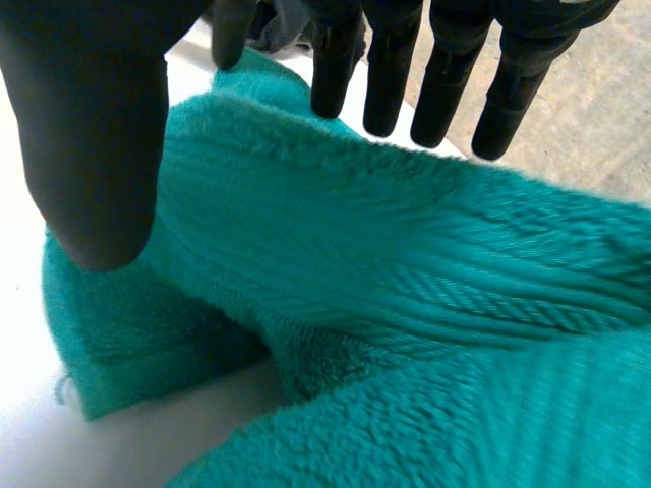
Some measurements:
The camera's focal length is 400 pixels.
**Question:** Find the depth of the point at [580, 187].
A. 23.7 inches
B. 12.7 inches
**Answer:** A.

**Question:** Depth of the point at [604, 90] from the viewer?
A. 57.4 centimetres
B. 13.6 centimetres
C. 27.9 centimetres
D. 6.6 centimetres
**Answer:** A.

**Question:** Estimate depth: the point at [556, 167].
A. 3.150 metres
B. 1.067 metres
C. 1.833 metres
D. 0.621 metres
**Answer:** D.

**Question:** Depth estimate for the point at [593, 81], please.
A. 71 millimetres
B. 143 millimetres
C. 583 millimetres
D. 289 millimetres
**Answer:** C.

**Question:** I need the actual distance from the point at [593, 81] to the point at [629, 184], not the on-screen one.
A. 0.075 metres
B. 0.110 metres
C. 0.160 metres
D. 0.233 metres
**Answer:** C.

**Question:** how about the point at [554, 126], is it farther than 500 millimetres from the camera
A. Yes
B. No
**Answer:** A.

